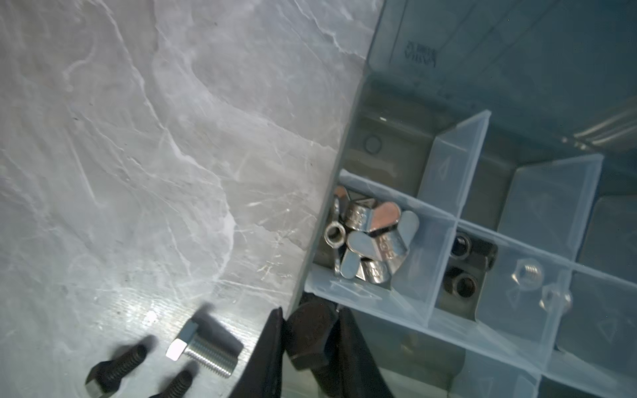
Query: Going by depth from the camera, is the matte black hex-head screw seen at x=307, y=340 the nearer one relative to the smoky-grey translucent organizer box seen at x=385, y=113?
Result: yep
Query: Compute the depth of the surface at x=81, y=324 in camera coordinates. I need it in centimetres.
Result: 18.0 centimetres
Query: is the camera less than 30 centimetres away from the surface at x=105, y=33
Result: yep
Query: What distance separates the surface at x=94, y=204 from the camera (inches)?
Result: 7.2 inches
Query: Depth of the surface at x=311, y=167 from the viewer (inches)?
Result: 7.3 inches
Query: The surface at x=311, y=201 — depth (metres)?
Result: 0.185 metres
